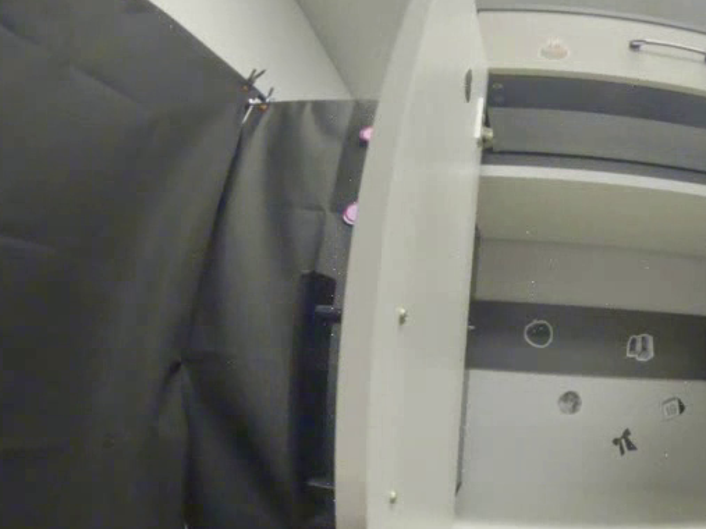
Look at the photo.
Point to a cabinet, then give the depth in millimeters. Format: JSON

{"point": [638, 212], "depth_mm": 483}

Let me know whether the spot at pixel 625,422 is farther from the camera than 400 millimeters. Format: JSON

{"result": true}

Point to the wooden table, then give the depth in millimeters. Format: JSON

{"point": null, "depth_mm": null}

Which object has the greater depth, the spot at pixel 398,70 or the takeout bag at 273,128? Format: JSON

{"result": null}

